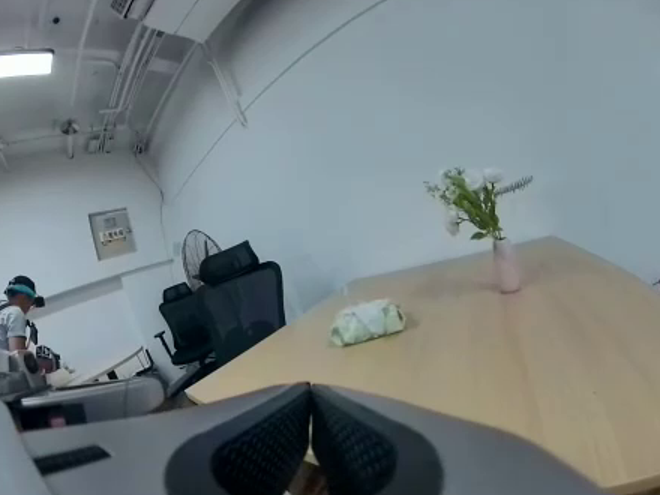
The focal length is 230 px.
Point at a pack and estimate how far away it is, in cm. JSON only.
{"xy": [368, 324], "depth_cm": 47.0}
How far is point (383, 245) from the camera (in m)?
1.133
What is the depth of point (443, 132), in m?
0.817
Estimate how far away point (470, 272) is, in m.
0.671
